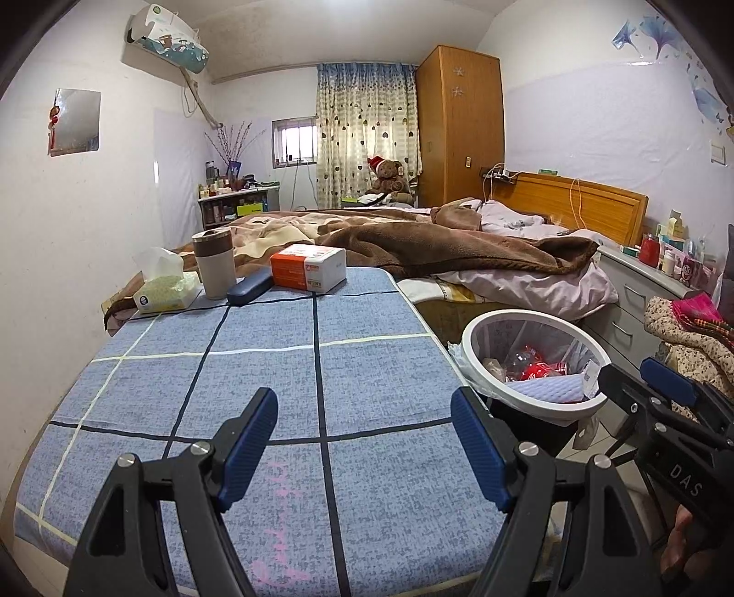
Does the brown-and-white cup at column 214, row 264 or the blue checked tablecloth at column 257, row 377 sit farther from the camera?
brown-and-white cup

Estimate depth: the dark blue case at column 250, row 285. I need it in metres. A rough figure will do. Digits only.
0.51

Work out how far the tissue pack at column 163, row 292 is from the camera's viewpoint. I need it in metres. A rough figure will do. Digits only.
0.46

